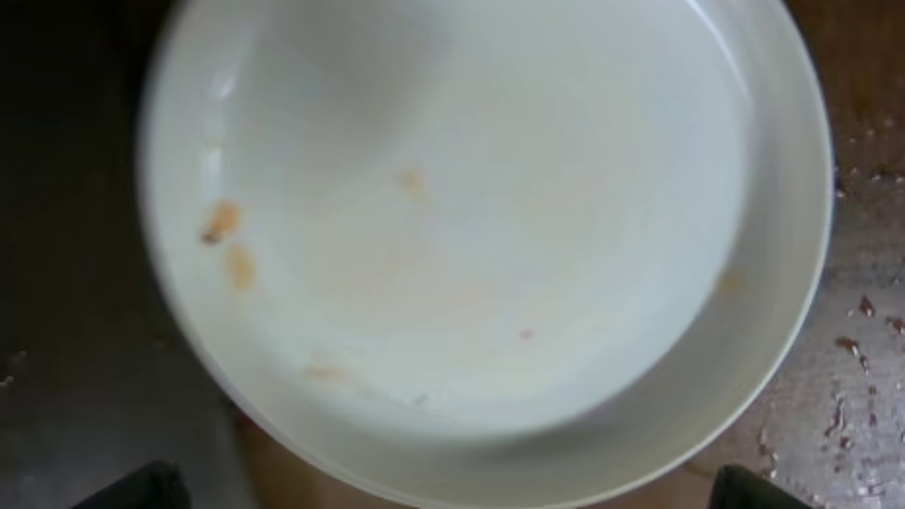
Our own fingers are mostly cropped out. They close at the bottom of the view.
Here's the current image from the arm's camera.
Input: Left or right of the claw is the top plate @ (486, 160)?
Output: right
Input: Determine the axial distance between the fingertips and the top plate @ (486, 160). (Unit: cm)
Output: 11.1 cm
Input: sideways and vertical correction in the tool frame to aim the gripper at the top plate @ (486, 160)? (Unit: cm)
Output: 1.2 cm right, 2.1 cm up
